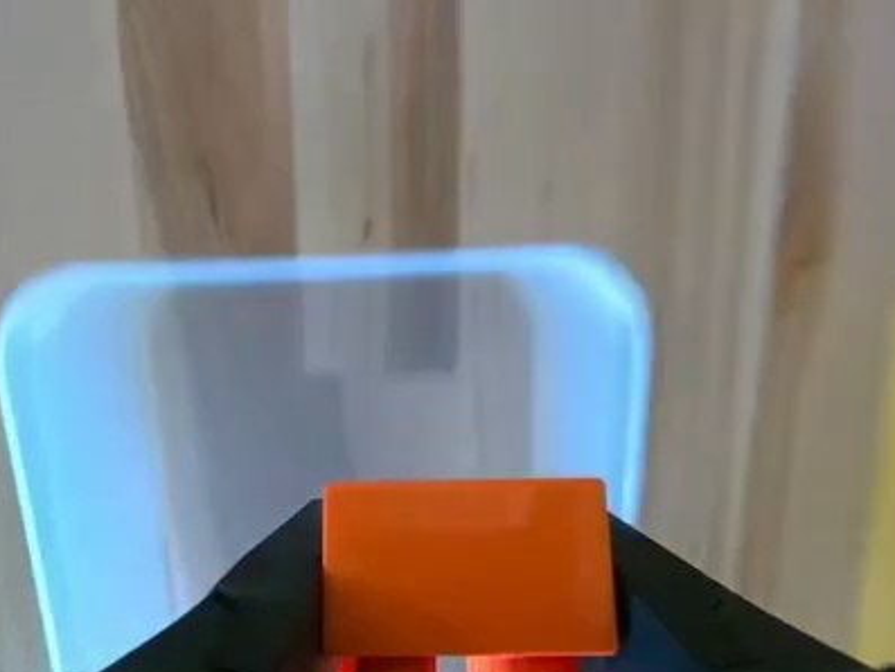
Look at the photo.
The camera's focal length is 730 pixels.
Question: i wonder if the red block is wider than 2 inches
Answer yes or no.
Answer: no

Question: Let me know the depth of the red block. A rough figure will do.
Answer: 3 inches

